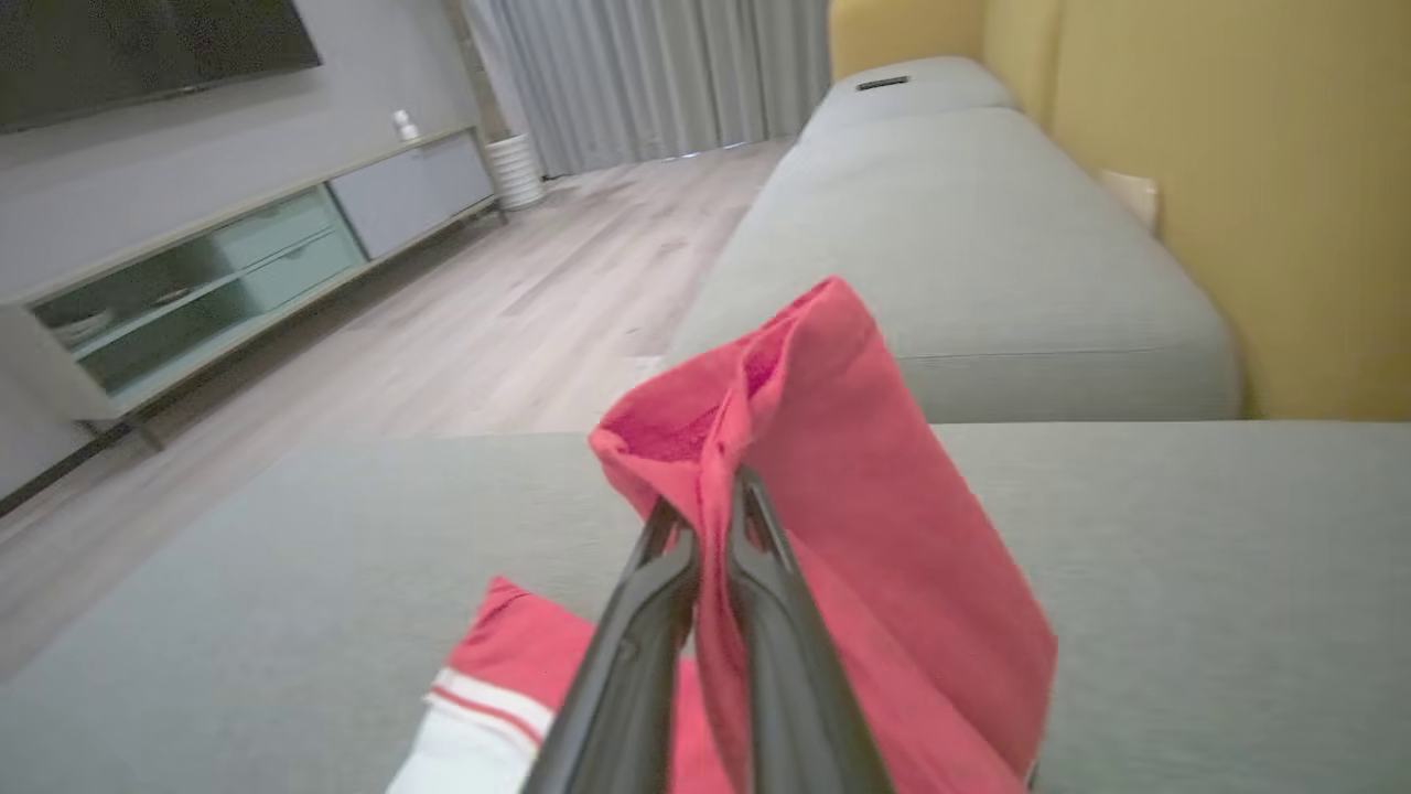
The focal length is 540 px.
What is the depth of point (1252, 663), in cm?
20.1
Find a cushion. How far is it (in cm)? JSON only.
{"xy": [1051, 323], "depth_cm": 48.2}
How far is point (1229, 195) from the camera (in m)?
0.505
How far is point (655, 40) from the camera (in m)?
3.201
